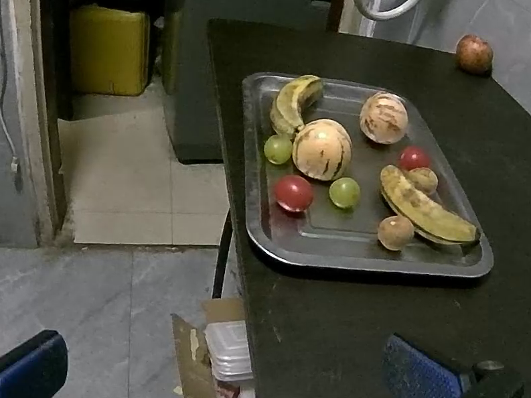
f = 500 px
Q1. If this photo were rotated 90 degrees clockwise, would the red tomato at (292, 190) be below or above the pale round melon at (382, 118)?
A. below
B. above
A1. B

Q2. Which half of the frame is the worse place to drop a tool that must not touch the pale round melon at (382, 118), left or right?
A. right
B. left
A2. A

